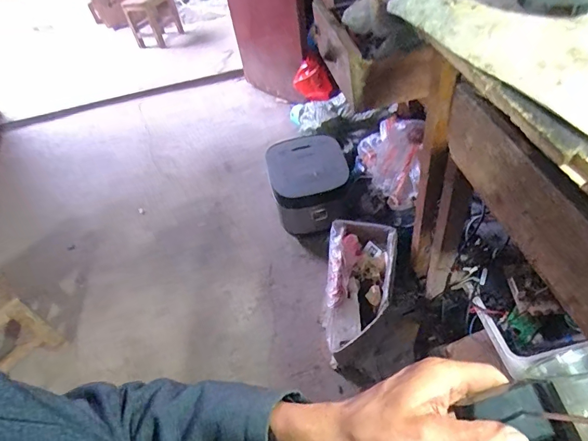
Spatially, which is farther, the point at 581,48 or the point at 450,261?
the point at 450,261

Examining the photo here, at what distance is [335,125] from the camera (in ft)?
4.709

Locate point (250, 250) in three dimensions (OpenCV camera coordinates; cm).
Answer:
(-14.5, 10.4, 139.2)

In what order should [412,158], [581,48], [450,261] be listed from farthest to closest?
[412,158] → [450,261] → [581,48]

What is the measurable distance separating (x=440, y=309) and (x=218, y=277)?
698 mm

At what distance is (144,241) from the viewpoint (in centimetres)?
149.0

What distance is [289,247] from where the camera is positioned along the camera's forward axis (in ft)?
4.470

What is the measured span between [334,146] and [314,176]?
12.2cm

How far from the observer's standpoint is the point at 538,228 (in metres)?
0.488

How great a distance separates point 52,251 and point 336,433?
1.566 metres

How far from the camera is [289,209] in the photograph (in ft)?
4.282

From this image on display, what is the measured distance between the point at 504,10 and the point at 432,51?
128 mm

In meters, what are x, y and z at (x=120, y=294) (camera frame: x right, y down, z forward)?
(-0.581, 0.248, 1.414)

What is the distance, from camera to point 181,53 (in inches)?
87.60

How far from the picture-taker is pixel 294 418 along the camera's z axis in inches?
11.49

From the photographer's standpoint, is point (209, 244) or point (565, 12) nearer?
point (565, 12)

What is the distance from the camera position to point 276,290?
49.69 inches

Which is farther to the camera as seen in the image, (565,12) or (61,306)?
(61,306)

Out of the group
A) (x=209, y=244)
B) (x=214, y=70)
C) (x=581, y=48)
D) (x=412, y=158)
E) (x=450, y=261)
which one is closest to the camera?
(x=581, y=48)

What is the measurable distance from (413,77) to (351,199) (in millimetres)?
682

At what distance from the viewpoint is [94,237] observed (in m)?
1.553

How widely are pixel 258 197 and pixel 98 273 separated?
618 millimetres

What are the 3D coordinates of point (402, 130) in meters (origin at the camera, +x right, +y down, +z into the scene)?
(0.344, -0.284, 1.251)
